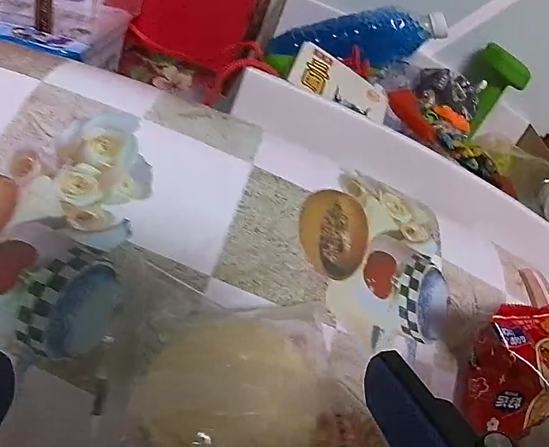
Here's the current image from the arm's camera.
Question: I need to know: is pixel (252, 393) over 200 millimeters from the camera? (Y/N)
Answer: N

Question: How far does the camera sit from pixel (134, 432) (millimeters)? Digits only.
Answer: 126

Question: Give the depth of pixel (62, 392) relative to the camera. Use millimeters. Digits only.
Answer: 124

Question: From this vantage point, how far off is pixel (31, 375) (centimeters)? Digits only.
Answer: 12.2

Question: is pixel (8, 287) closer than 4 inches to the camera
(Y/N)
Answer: N

